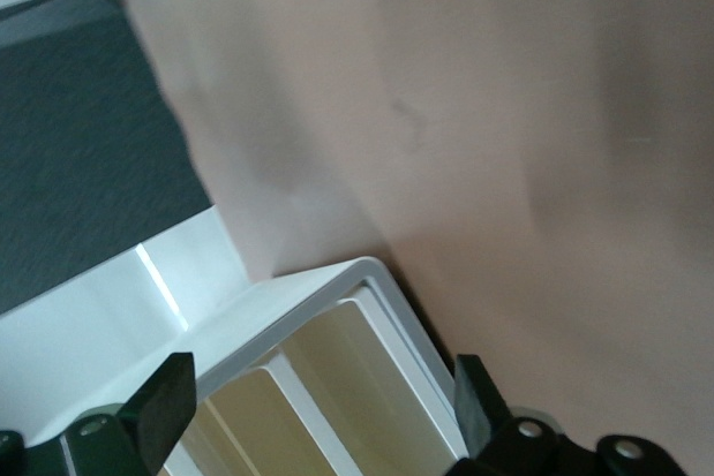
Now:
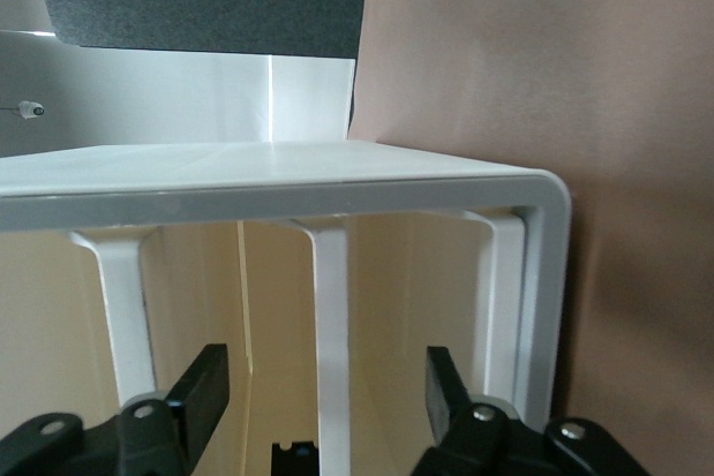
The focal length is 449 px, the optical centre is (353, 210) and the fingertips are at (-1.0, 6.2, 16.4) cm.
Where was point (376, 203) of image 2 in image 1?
[288, 328]
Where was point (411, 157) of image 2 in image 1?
[296, 284]
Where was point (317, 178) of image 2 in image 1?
[250, 337]
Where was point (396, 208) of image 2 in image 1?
[300, 323]
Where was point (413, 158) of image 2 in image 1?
[297, 285]
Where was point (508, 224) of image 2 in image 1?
[361, 293]
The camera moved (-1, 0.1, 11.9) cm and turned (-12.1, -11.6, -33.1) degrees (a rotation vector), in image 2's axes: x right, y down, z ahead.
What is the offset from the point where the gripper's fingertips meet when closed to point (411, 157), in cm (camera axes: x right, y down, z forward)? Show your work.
Same point in image 1: (296, 284)
Lens distortion: small
Without the rotation = (296, 284) rotated by (12.1, 11.6, 33.1) degrees = (379, 176)
Shift in x = 379 - 411 = -32 px
Pixels from centre = 379 - 353 = 26 px
Depth = (focal length * move right - pixels from centre * move ahead) / shift = (449 * (-1) - 26 * 11.9) / (-32) = (-449 - 309.4) / (-32) = -758.4 / (-32) = 23.7 cm
Right of the camera = (x - centre x) * depth / focal length = (411 - 353) * 23.7 / 449 = 3.1 cm
Down from the camera = (y - centre y) * depth / focal length = (157 - 210) * 23.7 / 449 = -2.8 cm
Offset = (right, down, depth) - fingertips = (3.1, -2.8, 23.7) - (-1.0, 6.2, 16.4) = (4.1, -9.0, 7.3) cm
If I closed now, would that point be between the fingertips? no
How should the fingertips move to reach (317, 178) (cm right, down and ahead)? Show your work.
Same point in image 1: (250, 337)
Lens distortion: small, but the shift is too small to rely on once the turn is undone
Depth by eye: about 14.7 cm
Right of the camera = (x - centre x) * depth / focal length = (317 - 353) * 14.7 / 449 = -1.2 cm
Down from the camera = (y - centre y) * depth / focal length = (178 - 210) * 14.7 / 449 = -1.0 cm
Offset = (right, down, depth) - fingertips = (-1.2, -1.0, 14.7) - (-1.0, 6.2, 16.4) = (-0.2, -7.2, -1.7) cm
If I closed now, would that point be between the fingertips? no
